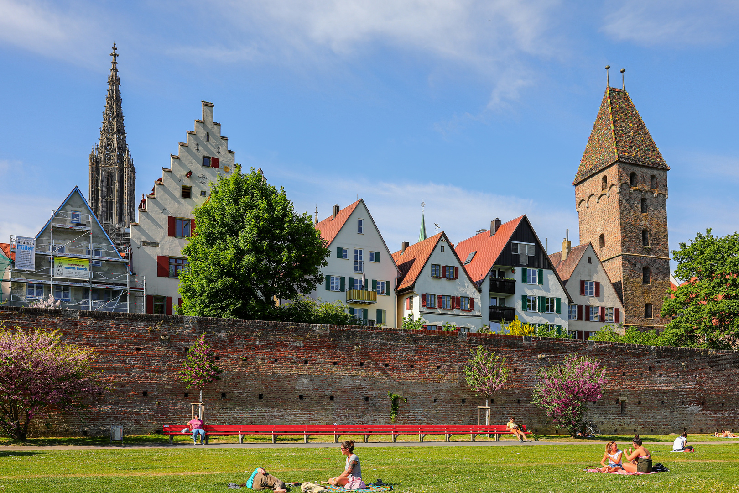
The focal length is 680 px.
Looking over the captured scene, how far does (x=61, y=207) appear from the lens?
132ft

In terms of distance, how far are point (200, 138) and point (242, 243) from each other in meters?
11.3

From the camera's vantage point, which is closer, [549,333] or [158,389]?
[158,389]

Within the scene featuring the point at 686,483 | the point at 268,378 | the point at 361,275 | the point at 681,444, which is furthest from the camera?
the point at 361,275

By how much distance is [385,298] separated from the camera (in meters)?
48.6

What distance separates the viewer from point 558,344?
35.1 metres

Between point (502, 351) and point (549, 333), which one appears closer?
point (502, 351)

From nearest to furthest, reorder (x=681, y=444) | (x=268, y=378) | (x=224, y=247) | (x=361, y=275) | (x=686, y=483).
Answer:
(x=686, y=483)
(x=681, y=444)
(x=268, y=378)
(x=224, y=247)
(x=361, y=275)

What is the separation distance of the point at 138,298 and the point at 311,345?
52.0ft

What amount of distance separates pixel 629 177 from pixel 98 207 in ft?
186

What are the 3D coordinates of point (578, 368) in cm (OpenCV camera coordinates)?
(1024, 597, 3350)

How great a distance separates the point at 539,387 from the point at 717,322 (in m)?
19.7

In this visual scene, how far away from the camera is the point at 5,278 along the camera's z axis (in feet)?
128

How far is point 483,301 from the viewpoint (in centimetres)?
5094

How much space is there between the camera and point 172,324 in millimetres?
27531

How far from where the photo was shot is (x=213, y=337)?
28234 mm

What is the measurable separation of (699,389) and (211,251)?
93.4ft

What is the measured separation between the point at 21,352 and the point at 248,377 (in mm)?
9066

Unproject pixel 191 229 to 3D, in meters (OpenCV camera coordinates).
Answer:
(-11.03, -1.06, 42.38)

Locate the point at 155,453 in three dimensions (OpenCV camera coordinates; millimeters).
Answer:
(-6305, 6103, 20188)

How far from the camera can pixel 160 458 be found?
1906cm

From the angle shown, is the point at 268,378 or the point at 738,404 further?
the point at 738,404

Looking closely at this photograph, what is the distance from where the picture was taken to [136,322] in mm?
26875
